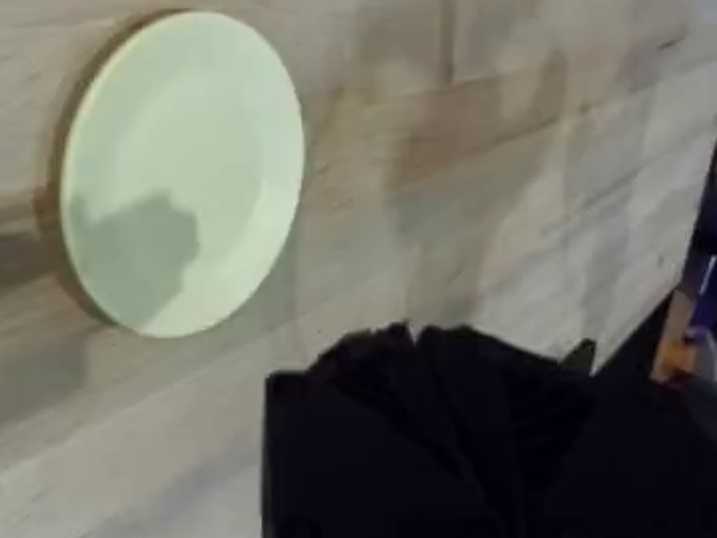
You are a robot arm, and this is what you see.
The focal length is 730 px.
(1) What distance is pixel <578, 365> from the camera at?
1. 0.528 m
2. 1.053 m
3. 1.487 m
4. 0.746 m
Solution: 4. 0.746 m
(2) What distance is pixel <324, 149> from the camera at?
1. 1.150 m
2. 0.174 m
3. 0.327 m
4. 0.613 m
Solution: 3. 0.327 m
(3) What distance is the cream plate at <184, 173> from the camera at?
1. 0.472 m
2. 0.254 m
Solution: 2. 0.254 m
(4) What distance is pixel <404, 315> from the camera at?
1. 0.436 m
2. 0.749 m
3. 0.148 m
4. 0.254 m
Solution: 1. 0.436 m
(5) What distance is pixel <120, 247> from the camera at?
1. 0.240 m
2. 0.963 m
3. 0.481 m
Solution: 1. 0.240 m
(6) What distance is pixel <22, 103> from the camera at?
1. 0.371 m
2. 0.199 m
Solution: 2. 0.199 m
